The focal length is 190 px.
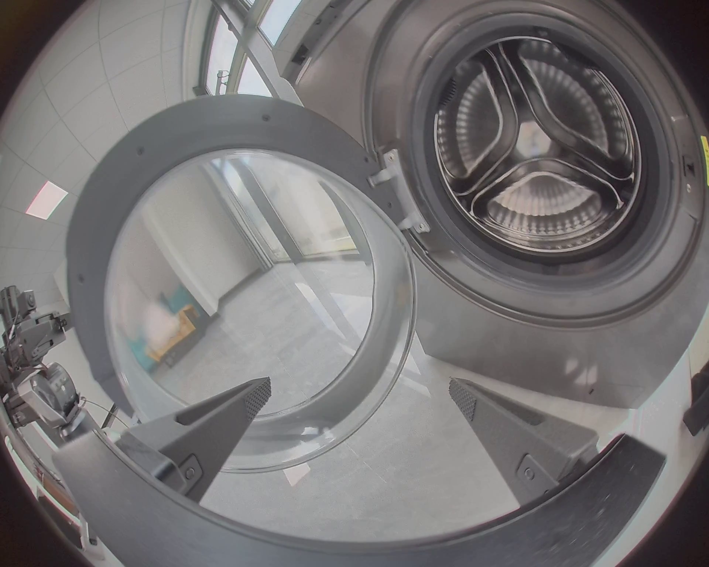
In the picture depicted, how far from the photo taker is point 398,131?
0.180m

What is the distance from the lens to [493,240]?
0.834 ft

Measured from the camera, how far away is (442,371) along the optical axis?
477 millimetres

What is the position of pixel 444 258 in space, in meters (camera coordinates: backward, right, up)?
(-0.264, 0.130, 0.036)

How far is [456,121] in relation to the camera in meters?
0.335

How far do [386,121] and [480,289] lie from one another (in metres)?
0.259

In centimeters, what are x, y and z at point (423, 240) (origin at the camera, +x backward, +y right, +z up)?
(-26.3, 9.8, 6.2)

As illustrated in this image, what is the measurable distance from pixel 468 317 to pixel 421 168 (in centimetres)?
25.4

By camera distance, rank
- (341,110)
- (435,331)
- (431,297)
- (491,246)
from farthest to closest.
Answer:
(435,331)
(431,297)
(491,246)
(341,110)

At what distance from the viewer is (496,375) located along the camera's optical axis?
1.146ft

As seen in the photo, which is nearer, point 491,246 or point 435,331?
point 491,246

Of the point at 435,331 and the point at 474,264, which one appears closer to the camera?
the point at 474,264

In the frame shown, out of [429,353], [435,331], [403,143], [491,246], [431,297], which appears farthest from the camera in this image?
[429,353]

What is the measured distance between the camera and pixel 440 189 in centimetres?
23.1

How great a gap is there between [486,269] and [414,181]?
0.150 metres

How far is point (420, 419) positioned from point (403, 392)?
0.092m

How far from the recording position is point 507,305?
23.9 centimetres

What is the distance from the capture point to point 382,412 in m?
0.458

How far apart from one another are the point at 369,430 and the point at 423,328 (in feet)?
1.011

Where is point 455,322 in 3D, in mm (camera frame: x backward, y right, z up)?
(-343, 194, -76)

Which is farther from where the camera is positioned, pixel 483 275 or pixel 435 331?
pixel 435 331

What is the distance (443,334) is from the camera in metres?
0.396
